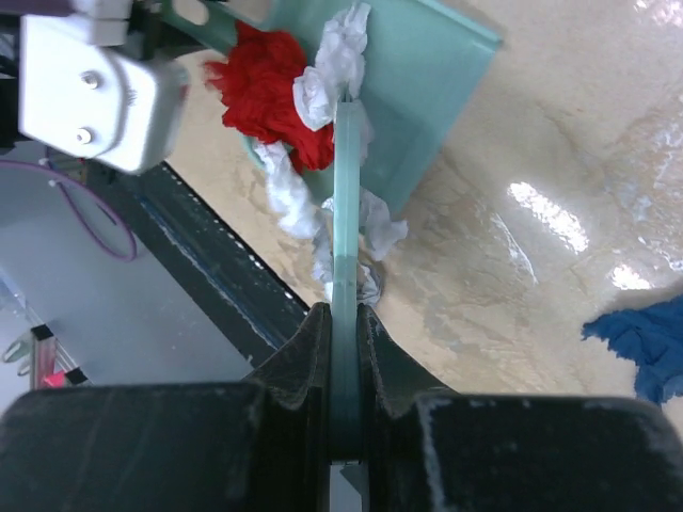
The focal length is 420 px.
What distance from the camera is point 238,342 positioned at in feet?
1.45

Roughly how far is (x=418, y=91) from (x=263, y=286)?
22.5 centimetres

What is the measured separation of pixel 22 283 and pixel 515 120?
2.834 feet

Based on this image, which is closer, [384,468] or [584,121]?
[384,468]

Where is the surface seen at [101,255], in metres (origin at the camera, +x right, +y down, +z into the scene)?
(-0.326, -0.009, 0.546)

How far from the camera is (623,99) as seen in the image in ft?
0.67

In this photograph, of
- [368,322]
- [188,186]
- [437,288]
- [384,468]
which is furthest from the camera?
[188,186]

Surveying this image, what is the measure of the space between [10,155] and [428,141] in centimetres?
64.0

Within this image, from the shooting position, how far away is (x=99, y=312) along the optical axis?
23.95 inches

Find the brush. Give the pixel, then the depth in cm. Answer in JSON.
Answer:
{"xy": [344, 213], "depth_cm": 15.6}

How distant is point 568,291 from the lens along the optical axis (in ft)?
0.82

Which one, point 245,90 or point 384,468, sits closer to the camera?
point 384,468

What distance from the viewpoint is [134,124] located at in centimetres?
14.7

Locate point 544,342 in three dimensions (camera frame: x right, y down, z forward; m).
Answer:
(0.125, 0.052, 0.267)

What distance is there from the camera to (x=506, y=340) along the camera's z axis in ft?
0.92

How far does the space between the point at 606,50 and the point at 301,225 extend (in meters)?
0.20

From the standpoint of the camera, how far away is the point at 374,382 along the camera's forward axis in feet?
0.27

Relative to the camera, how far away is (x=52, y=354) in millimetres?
771
